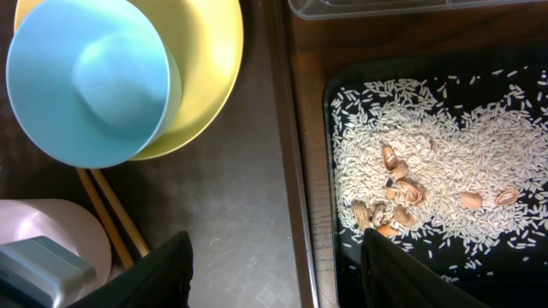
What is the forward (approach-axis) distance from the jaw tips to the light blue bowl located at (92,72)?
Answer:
The light blue bowl: 16.8 centimeters.
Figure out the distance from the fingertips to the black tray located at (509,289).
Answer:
Roughly 23.3 centimeters.
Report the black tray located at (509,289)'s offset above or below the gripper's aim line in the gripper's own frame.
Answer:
You'd move 11.6 centimeters down.
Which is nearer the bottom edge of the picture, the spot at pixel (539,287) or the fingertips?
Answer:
The spot at pixel (539,287) is nearer the bottom of the picture than the fingertips.
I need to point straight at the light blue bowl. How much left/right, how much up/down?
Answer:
Just 15.3 centimeters left and 3.6 centimeters up.
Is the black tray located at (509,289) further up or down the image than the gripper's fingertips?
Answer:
The black tray located at (509,289) is further down in the image.
